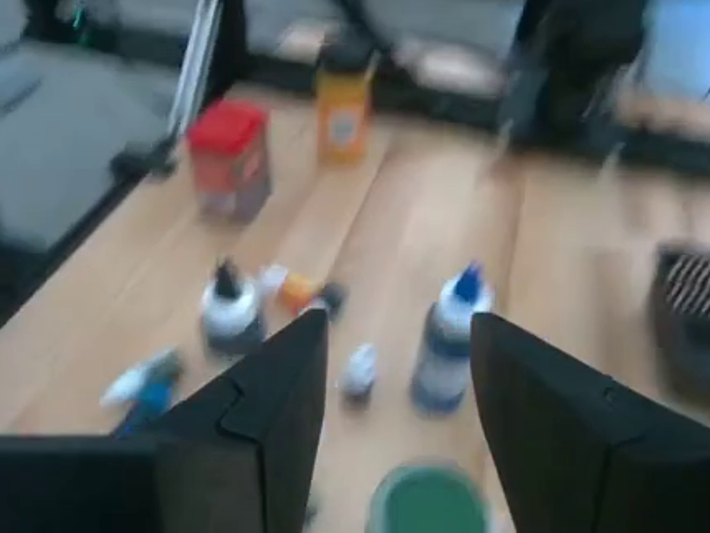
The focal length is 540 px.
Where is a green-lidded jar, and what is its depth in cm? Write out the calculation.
Pixel: (427, 499)
Edge pixels: (373, 498), (480, 498)
Span in pixels = 480 - 373 = 107 px
Physical span ≈ 4.0 cm
Depth = focal length · physical span / span in pixels = 540 · 4.0 / 107 = 20.2 cm
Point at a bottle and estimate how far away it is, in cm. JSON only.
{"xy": [442, 364], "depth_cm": 30.4}
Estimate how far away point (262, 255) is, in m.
0.429
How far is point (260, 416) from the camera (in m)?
0.063
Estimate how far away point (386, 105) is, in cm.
57.8
